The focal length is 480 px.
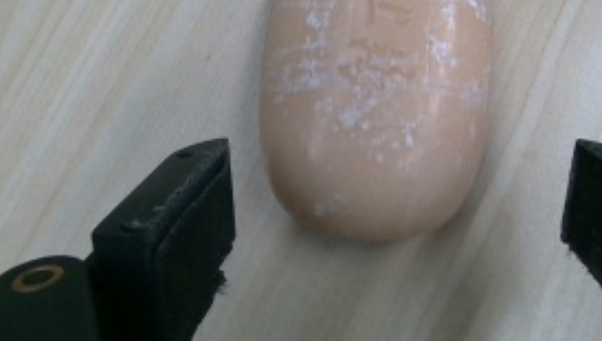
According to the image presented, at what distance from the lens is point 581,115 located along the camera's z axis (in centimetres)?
12.7

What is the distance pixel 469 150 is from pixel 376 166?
0.074ft

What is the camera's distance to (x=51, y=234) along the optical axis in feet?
0.47

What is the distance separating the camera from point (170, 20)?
145 mm

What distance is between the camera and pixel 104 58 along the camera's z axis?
147 mm

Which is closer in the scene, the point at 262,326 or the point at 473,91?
the point at 473,91

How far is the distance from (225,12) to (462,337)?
114mm

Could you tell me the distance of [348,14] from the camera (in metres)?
0.11

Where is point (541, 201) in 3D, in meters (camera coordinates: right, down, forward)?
(0.067, 0.009, 0.126)

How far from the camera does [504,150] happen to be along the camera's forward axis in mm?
128

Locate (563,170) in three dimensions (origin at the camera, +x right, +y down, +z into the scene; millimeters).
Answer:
(73, 0, 126)

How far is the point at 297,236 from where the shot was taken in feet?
0.44

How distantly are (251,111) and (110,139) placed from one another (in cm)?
4.1

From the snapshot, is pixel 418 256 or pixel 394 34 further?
pixel 418 256

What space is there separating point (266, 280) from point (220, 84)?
0.187 feet

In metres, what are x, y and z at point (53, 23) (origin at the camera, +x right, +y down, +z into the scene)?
(-0.074, -0.045, 0.150)

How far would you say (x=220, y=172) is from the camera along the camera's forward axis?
0.293ft

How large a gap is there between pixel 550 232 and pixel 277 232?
7.5 centimetres

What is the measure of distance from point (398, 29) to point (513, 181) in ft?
0.18

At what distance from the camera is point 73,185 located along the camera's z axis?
0.469 feet
